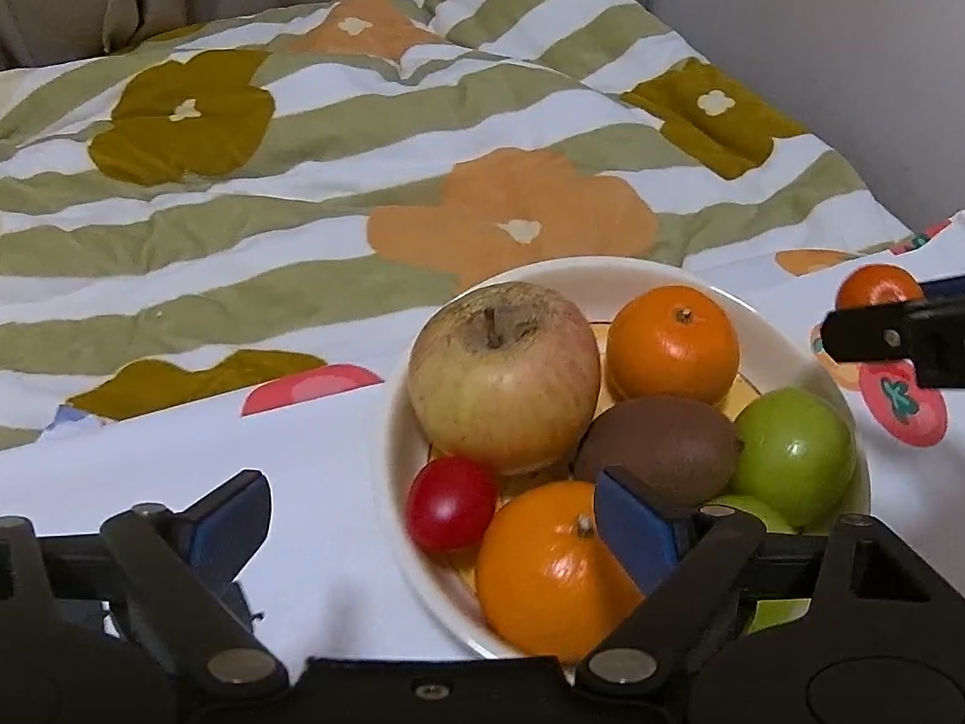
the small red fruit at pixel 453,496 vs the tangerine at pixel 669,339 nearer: small red fruit
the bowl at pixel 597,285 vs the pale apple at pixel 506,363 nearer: pale apple
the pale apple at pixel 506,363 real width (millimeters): 68
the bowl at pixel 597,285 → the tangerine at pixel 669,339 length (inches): 2.3
